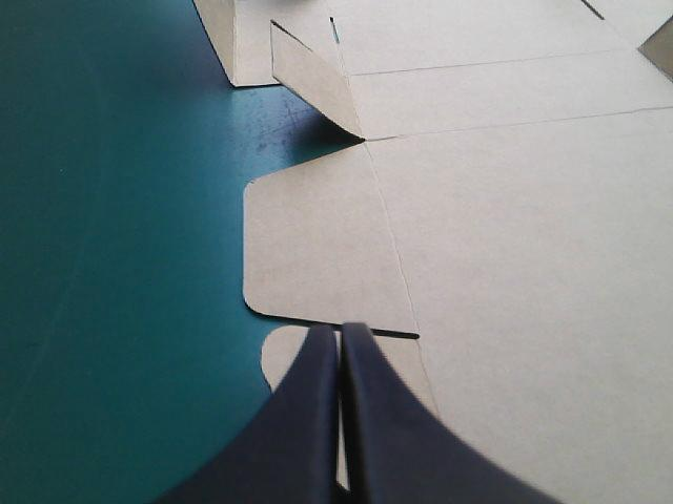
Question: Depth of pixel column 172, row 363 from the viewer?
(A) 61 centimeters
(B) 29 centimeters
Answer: B

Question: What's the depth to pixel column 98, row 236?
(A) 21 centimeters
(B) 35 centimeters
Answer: B

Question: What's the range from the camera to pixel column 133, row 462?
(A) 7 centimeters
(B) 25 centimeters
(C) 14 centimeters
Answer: B

